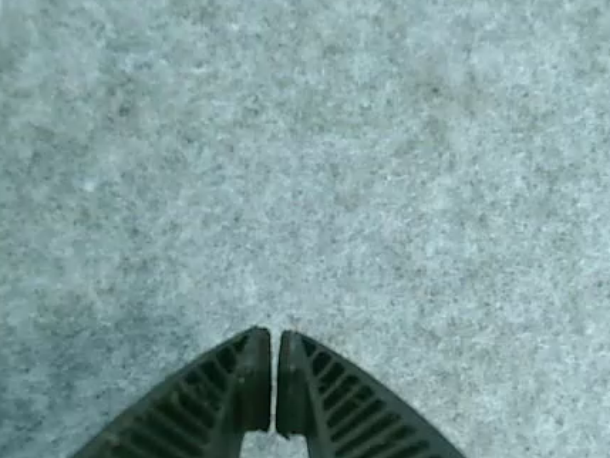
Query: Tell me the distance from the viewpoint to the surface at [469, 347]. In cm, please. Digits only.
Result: 17.0
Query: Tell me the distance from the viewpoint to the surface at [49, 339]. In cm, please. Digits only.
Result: 15.3
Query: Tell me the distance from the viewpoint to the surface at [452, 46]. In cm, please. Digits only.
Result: 19.1
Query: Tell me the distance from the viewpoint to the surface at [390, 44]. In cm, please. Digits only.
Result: 18.8
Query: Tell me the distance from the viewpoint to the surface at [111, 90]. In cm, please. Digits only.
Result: 17.0
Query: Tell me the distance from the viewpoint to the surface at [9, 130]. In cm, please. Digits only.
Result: 16.4
